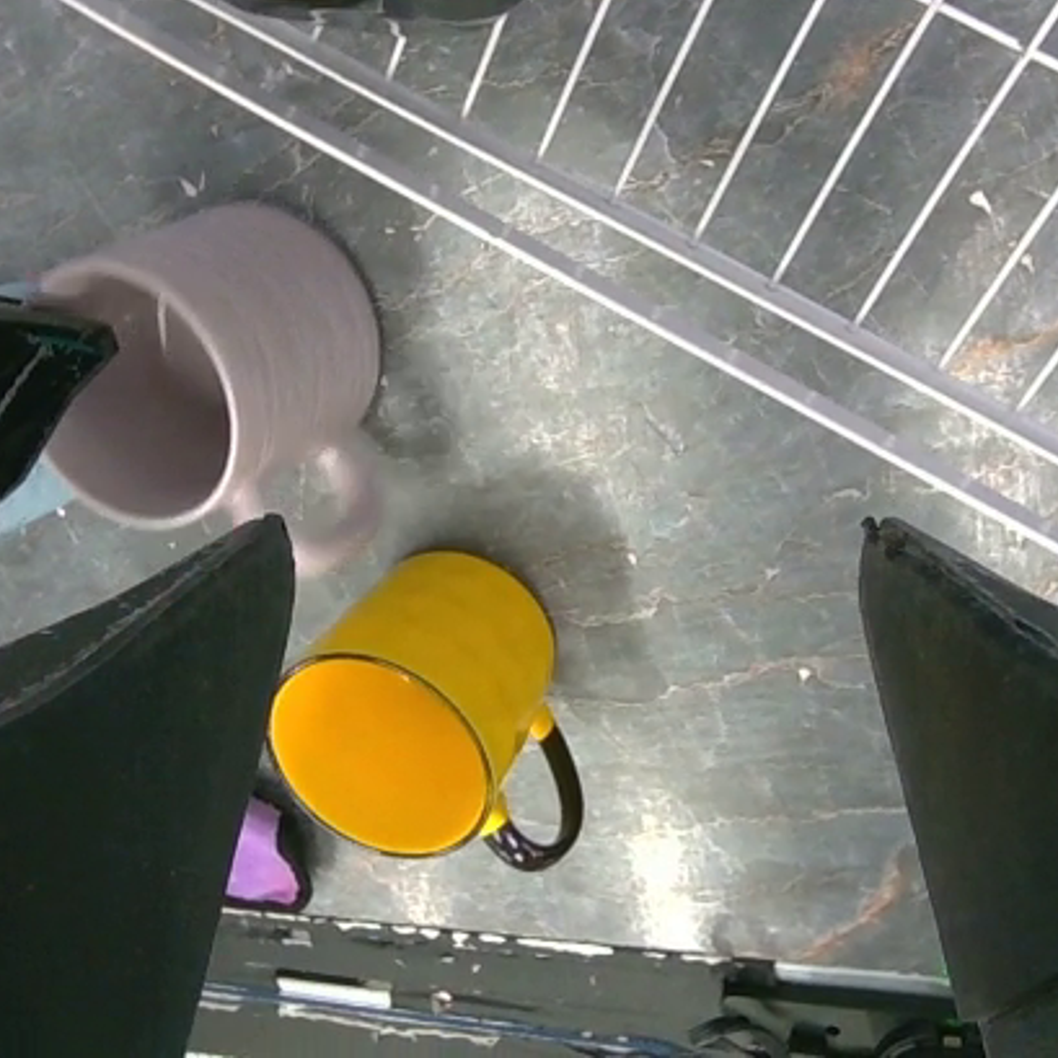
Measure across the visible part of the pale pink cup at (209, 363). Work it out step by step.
Real size ~ 10.3 cm
Endpoints: (209, 210), (209, 513)
Size in pixels = 513 - 210 = 303 px
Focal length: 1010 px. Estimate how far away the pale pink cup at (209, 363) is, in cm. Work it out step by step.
Distance from the camera = focal length * real size / size in pixels = 1010 * 10.3 / 303 = 34.3 cm
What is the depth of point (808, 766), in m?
0.41
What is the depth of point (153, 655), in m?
0.10
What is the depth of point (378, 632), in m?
0.35
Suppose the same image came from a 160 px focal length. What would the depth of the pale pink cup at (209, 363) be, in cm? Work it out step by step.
Distance from the camera = focal length * real size / size in pixels = 160 * 10.3 / 303 = 5.4 cm
